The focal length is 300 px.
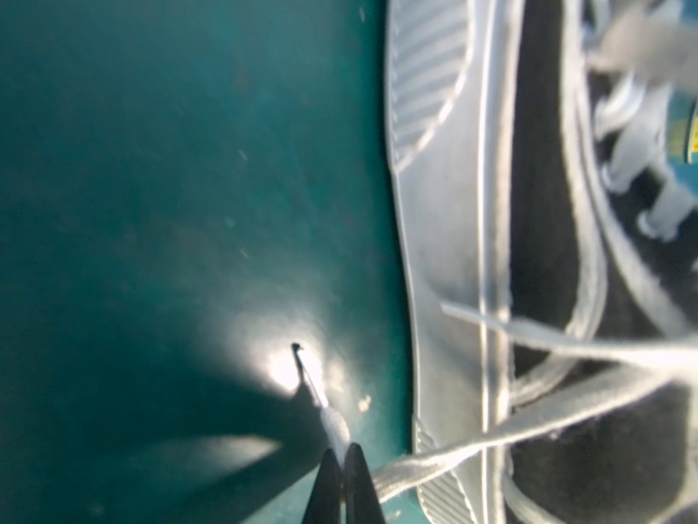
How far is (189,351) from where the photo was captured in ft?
0.217

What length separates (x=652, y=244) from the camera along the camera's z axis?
6.6 cm

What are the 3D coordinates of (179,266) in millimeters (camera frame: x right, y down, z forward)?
(-37, 1, 63)

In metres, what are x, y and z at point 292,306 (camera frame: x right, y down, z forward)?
(-0.016, 0.012, 0.080)

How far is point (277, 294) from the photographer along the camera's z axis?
0.253ft

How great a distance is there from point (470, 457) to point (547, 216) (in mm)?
69

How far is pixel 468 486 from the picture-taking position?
0.093 meters

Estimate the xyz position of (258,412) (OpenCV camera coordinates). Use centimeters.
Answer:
(-2.5, 3.9, 7.9)

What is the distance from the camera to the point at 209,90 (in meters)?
0.062

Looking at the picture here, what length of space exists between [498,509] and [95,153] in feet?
0.434

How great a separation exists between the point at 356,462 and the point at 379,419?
1.19 inches

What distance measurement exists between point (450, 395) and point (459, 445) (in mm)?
13

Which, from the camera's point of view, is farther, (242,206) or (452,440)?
(452,440)

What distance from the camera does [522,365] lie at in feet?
0.246

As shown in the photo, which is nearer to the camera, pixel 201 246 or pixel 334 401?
pixel 201 246

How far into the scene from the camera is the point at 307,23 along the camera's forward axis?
7.2 centimetres

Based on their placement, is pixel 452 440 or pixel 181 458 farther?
pixel 452 440

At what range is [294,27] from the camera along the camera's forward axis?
71 mm

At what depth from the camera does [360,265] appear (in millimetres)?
92

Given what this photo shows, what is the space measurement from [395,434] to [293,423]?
0.050 m
